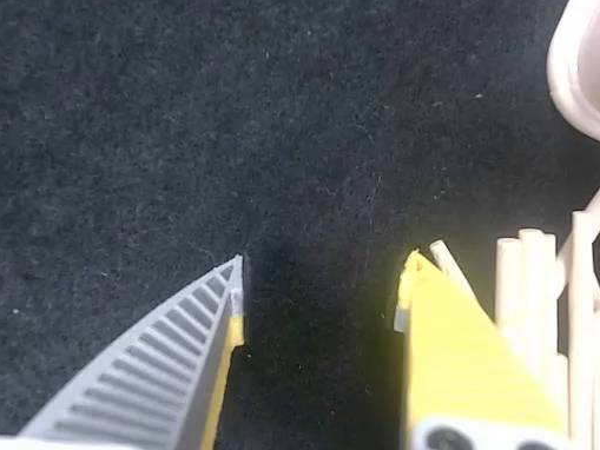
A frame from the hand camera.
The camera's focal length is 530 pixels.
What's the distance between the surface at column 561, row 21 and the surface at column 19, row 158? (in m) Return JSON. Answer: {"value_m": 0.138}
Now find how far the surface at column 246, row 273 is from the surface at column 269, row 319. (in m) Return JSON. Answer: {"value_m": 0.013}
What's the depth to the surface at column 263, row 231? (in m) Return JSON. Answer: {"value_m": 0.134}
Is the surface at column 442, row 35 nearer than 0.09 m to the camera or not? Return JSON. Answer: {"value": false}
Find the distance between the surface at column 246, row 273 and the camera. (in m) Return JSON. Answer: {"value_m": 0.134}
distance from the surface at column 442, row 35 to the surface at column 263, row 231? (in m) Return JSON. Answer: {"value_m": 0.067}
